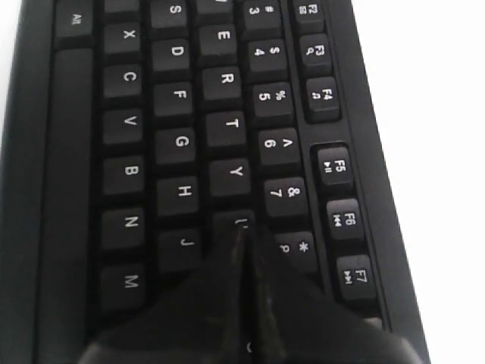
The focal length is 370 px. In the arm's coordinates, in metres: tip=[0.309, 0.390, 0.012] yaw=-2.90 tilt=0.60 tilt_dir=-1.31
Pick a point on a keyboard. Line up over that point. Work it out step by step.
Keyboard: at (182, 98)
Where the gripper would land: (246, 271)
Gap right in the picture ~ -0.024 m
Gap up in the picture ~ 0.064 m
Picture right, in the arm's axes = (cos(yaw), sin(yaw)) = (cos(-2.90), sin(-2.90)) = (-0.971, -0.239)
Picture up, in the arm's axes = (-sin(yaw), cos(yaw)) = (0.239, -0.971)
Move = gap right * picture right + gap up * picture up = -0.024 * (-0.971, -0.239) + 0.064 * (0.239, -0.971) = (0.039, -0.056) m
New position = tip + move = (0.309, 0.390) + (0.039, -0.056) = (0.348, 0.334) m
Distance to move = sqrt(0.039**2 + (-0.056)**2) = 0.068 m
Lined up to begin with (within 0.02 m)? 0.068 >= 0.02, so no
